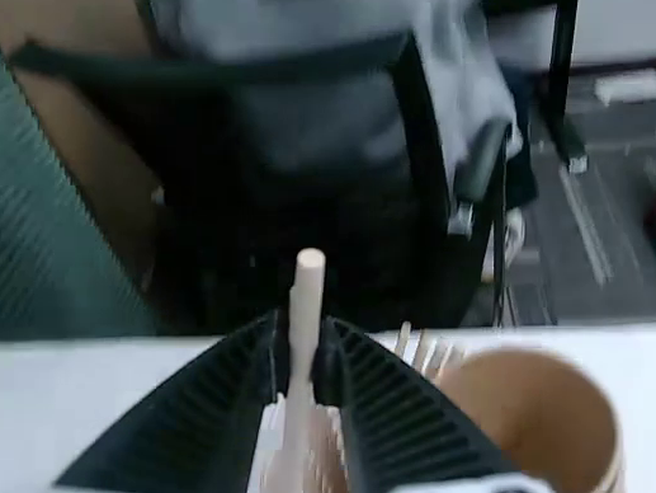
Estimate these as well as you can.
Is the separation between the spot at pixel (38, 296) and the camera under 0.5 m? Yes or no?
No
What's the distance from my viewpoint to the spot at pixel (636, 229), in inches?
Approximately 60.5 in
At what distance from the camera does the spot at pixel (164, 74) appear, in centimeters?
Approximately 59.8 cm
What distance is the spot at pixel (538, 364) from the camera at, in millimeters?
Approximately 246 mm
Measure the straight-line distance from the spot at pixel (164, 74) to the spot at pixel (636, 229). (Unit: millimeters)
Approximately 1376 mm
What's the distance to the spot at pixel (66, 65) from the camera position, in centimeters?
Approximately 62.3 cm
